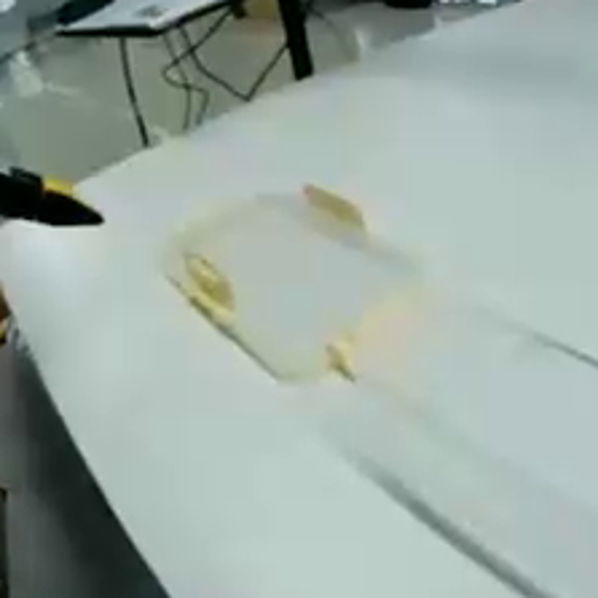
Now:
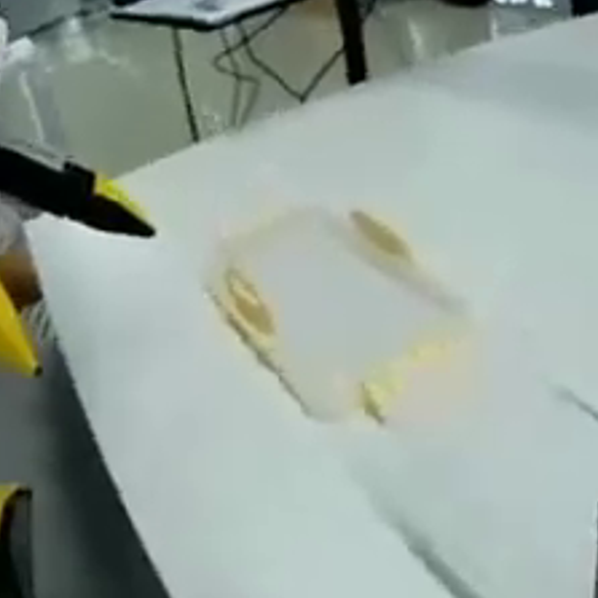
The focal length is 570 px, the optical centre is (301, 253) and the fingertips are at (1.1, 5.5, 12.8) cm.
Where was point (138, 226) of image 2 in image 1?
[89, 215]
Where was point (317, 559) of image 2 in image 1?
[298, 518]
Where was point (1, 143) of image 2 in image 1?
out of view
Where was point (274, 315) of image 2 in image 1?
[234, 290]
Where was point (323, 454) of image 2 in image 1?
[293, 416]
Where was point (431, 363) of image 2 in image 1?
[395, 320]
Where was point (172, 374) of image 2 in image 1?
[137, 357]
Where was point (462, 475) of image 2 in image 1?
[439, 422]
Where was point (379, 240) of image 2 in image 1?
[332, 209]
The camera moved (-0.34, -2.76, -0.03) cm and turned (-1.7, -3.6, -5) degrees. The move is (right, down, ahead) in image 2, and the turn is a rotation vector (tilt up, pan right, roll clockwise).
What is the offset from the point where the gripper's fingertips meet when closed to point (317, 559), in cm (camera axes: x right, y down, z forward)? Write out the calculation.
Match in image 1: (298, 518)
Lens distortion: too large to triangulate
Estimated depth ≈ 21.3 cm
Right of the camera ≈ 0.7 cm
Down from the camera ≈ 12.7 cm
From the fingertips = (right, down, depth) − fingertips = (0.7, 12.7, 21.3) − (1.1, 5.5, 12.8) = (-0.4, 7.2, 8.5) cm
If I closed now, would that point be between the fingertips? no
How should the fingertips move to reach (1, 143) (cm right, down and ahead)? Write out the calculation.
Match in image 1: out of view, so can't triangulate
Estimated depth ≈ 28.5 cm
Right of the camera ≈ -16.9 cm
Down from the camera ≈ -6.2 cm
From the fingertips = (right, down, depth) − fingertips = (-16.9, -6.2, 28.5) − (1.1, 5.5, 12.8) = (-18.0, -11.7, 15.7) cm
If I closed now, would that point be between the fingertips? no
